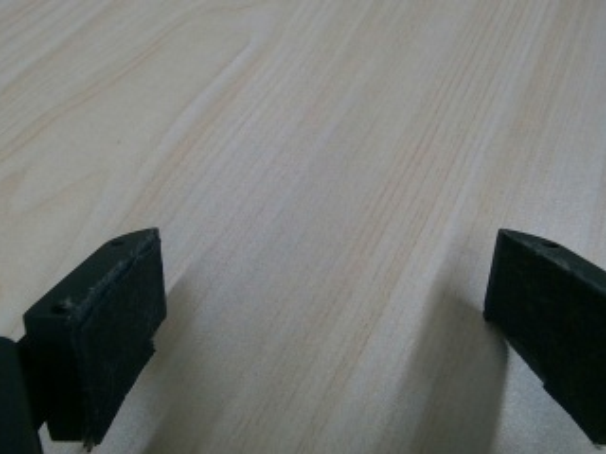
(1) How far is pixel 478,254 from where the picture was taken?
Solution: 0.113 meters
(2) How far is pixel 317,396 from where the picture was taken?
Solution: 0.095 meters
(3) How far is pixel 377,152 from where the picture was taken?
Solution: 0.128 meters
(4) How far is pixel 247,405 from where the picture was taken?
Solution: 0.093 meters
(5) How far is pixel 324,381 from where the picture was taken?
Solution: 0.096 meters
